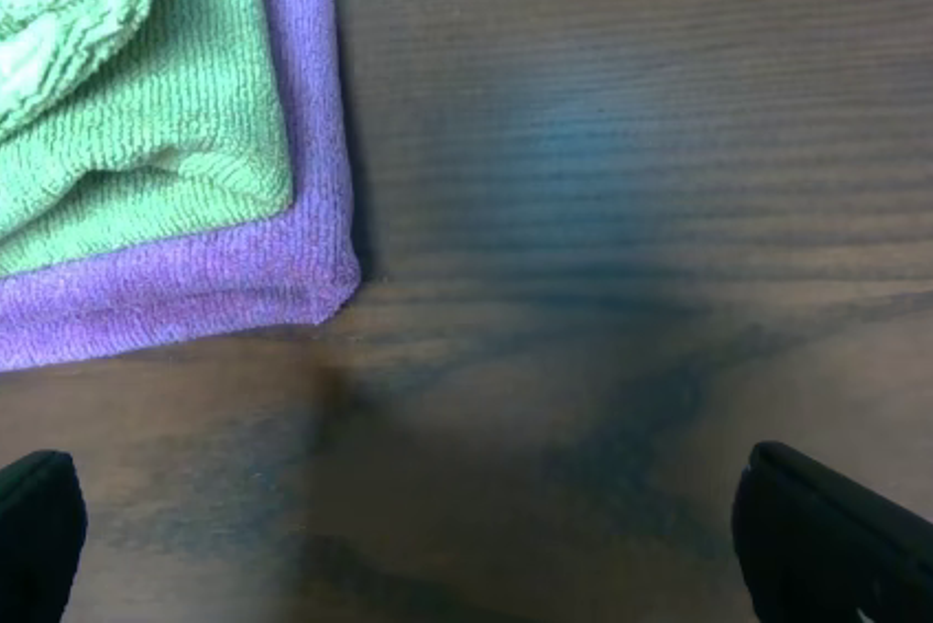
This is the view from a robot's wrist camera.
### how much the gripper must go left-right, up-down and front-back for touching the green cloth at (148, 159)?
left 51 mm / up 20 mm / forward 68 mm

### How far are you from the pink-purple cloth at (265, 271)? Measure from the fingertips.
84 mm

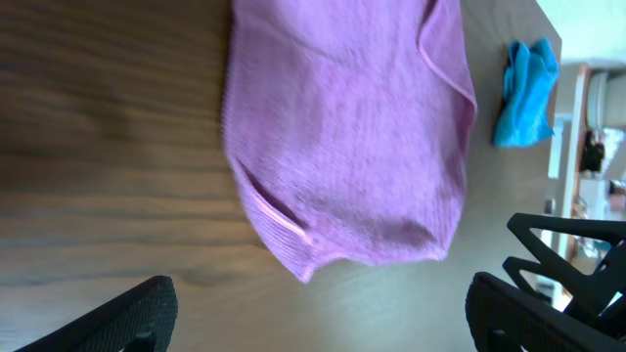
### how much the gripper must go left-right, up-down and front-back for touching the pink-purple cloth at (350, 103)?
right 26 mm / up 17 mm / forward 165 mm

